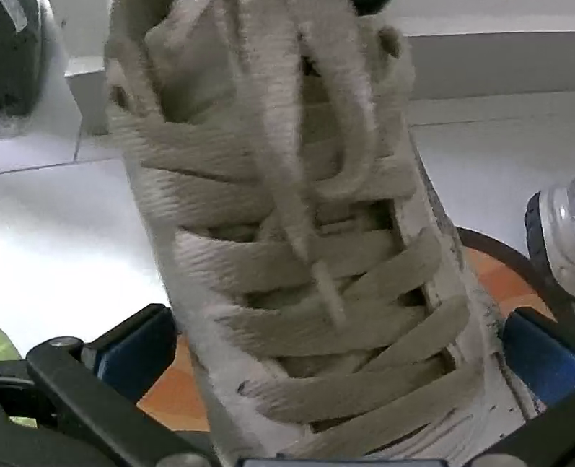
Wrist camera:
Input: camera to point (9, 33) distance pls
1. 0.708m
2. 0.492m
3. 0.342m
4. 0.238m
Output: 2
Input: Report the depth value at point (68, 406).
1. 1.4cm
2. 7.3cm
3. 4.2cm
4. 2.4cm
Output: 2
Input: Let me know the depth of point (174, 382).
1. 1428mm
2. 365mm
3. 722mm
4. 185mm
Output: 2
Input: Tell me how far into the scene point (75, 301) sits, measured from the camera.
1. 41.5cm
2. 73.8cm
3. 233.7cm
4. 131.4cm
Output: 1
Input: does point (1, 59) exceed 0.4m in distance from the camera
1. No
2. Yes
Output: 2
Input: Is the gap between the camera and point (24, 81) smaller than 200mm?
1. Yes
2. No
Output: 2
